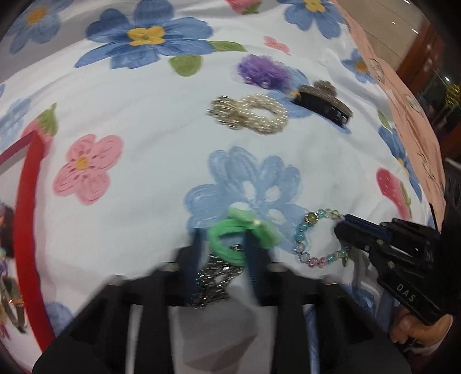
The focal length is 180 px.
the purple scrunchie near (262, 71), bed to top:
2 centimetres
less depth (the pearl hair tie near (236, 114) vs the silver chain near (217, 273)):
the silver chain
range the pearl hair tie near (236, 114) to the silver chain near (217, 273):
15 centimetres
